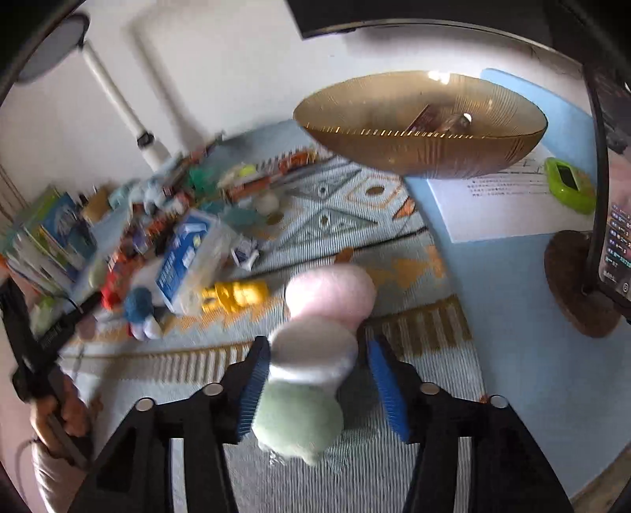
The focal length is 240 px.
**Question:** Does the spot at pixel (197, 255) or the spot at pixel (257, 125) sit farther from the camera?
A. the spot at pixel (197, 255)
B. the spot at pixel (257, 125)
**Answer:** B. the spot at pixel (257, 125)

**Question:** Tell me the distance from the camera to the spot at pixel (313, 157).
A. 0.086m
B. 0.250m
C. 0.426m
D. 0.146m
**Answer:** B. 0.250m

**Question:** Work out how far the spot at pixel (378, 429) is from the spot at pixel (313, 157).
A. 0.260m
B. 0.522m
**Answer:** A. 0.260m

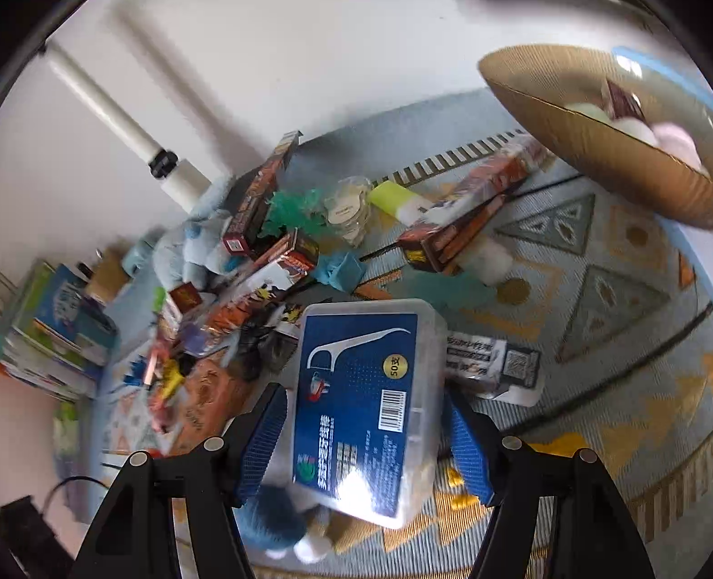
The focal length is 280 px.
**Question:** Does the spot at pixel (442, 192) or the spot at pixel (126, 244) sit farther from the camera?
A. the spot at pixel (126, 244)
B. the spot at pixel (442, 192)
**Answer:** A. the spot at pixel (126, 244)

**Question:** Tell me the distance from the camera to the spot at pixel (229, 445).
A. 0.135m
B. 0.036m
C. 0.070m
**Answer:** C. 0.070m

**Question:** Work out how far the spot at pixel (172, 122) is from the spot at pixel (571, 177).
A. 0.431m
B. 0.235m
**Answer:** A. 0.431m

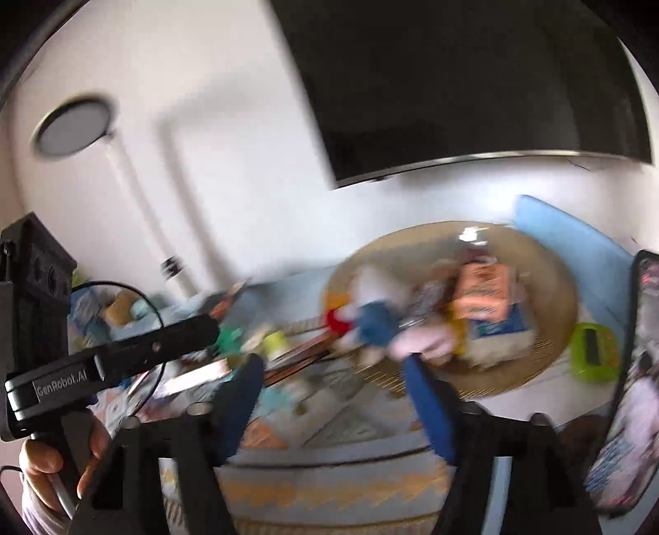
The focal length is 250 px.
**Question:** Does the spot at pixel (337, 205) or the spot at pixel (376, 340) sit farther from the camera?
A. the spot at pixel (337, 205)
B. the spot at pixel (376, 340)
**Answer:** A. the spot at pixel (337, 205)

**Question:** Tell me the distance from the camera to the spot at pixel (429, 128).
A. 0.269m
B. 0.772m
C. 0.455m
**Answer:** A. 0.269m

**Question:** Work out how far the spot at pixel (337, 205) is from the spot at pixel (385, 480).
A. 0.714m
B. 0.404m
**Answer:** B. 0.404m

